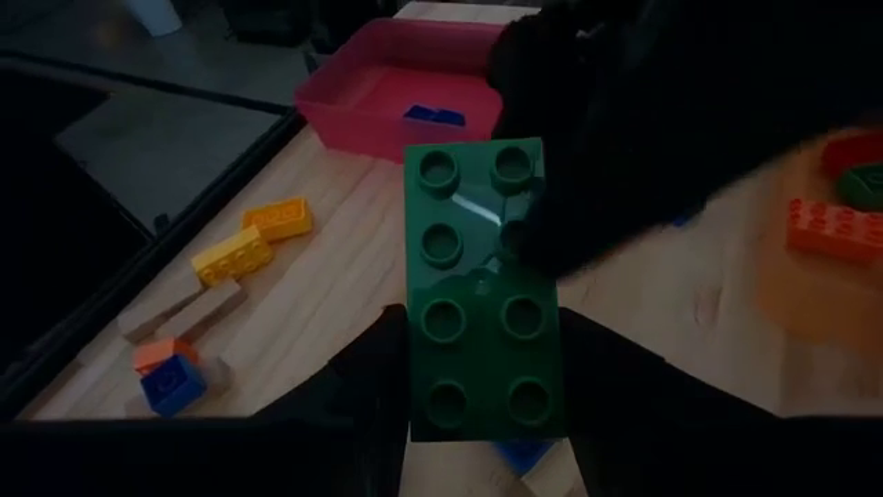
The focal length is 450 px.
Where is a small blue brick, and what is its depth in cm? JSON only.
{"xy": [173, 385], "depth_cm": 31.7}
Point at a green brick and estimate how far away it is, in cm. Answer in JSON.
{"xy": [483, 303], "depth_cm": 9.5}
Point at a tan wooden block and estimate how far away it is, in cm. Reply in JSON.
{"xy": [142, 318], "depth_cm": 39.1}
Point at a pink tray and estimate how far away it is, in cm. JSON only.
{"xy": [409, 62], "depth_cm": 59.2}
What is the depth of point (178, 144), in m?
2.186
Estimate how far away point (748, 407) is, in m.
0.062
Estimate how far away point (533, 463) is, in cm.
26.3
